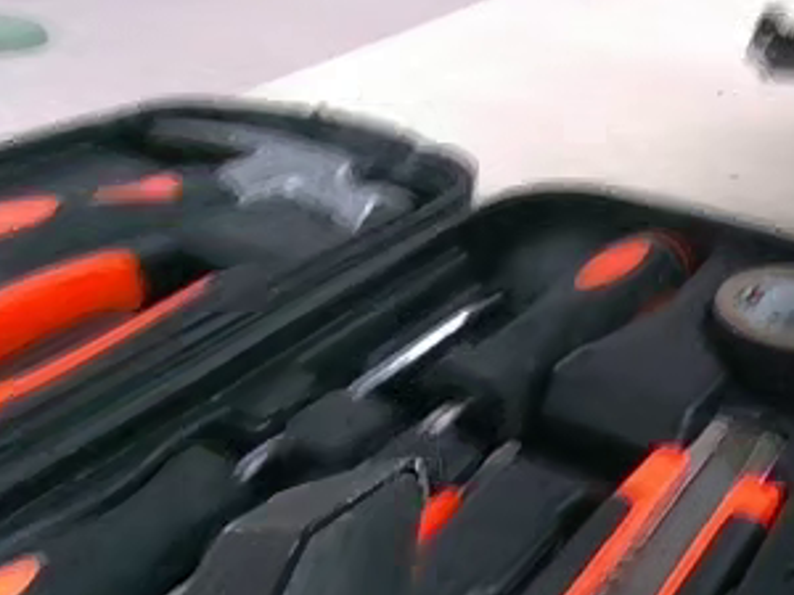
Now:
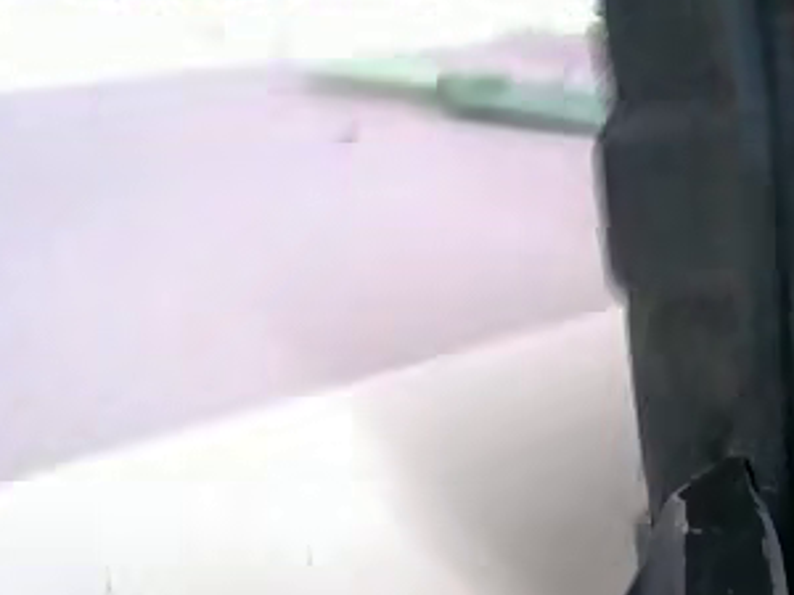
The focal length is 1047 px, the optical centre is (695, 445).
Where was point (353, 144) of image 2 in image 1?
out of view
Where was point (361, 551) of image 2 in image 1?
out of view
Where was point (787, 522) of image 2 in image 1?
out of view
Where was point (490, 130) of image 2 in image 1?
out of view
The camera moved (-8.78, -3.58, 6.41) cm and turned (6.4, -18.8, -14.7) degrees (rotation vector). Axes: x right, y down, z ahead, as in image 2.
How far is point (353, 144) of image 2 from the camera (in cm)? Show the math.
Match in image 1: out of view, so can't triangulate
Depth ≈ 42.2 cm
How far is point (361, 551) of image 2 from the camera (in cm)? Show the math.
Match in image 1: out of view, so can't triangulate
Depth ≈ 19.3 cm
